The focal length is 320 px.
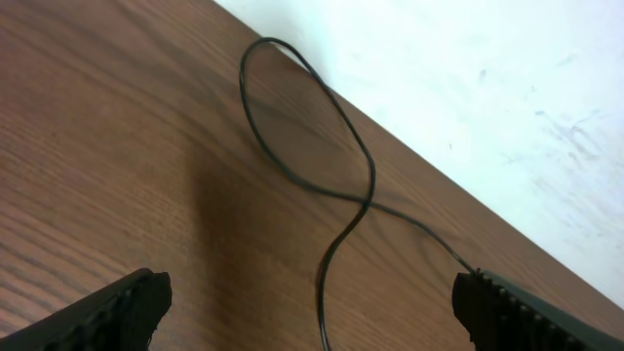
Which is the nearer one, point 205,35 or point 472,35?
point 472,35

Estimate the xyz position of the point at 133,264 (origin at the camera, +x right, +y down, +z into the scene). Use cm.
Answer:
(-14.1, 6.9, 24.5)

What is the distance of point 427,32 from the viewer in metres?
0.286

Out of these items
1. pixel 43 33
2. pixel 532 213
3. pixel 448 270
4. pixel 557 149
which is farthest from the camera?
pixel 532 213

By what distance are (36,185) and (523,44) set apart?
0.399 meters

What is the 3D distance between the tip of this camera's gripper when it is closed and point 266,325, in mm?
204

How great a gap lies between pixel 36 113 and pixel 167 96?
9.9 centimetres

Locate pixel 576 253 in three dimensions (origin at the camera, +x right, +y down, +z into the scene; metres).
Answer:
(0.370, 0.111, 0.442)

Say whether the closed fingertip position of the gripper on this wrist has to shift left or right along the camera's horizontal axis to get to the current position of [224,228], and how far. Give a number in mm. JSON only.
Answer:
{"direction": "left", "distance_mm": 79}

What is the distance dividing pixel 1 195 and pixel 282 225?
0.212m

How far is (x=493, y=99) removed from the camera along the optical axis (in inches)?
12.21

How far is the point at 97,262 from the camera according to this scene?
0.235 m

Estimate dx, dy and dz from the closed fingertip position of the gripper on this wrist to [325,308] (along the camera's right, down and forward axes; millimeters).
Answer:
(11, 92, 203)

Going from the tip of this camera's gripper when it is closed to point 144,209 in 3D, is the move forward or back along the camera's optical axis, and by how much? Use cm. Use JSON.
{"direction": "forward", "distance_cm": 16.5}

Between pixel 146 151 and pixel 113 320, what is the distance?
0.750 ft

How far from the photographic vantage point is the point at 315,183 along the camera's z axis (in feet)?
1.102

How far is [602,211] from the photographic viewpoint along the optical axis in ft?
1.188

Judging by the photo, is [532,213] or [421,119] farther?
[532,213]

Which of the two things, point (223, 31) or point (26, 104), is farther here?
point (223, 31)

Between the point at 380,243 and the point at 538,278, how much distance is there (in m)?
0.269

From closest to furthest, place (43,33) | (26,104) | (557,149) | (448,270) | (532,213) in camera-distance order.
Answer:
(26,104) < (43,33) < (557,149) < (448,270) < (532,213)

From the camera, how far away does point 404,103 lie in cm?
36.1

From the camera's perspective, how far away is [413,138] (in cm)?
39.8

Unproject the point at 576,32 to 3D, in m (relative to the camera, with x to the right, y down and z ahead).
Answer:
(0.200, -0.109, 0.239)

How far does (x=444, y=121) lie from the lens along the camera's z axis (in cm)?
35.6

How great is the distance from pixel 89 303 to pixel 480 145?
1.257ft

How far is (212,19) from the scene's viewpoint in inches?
13.70
